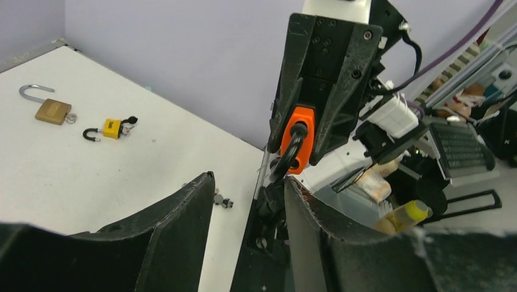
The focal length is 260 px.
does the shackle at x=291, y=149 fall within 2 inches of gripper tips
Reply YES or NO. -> YES
